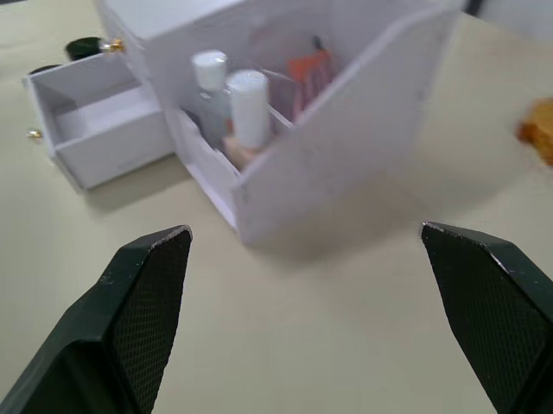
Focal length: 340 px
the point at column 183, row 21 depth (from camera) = 10.0 inches.
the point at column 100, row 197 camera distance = 12.2 inches.
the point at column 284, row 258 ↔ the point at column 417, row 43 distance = 7.0 inches.
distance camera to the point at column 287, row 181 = 9.7 inches.
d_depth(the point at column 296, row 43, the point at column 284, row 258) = 2.0 inches.
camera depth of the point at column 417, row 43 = 9.0 inches.
